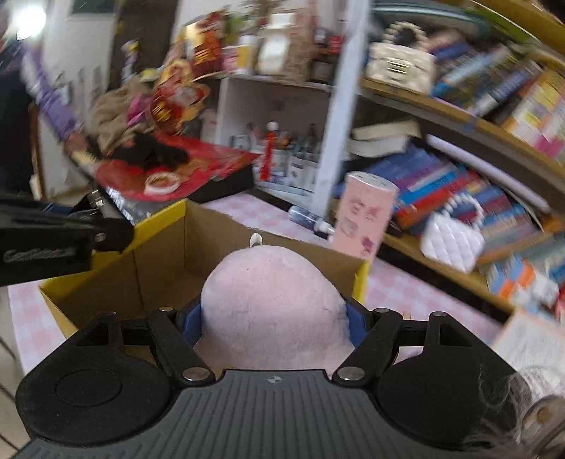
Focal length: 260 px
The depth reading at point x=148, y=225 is 28.0 centimetres.
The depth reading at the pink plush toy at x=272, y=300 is 11.0 centimetres.
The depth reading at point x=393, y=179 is 54.5 centimetres.
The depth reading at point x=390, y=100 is 50.8 centimetres.
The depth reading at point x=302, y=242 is 30.2 centimetres.
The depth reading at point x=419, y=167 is 49.8 centimetres.
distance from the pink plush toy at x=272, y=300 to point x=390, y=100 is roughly 58.7 centimetres
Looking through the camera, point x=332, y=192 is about 56.7 centimetres away.
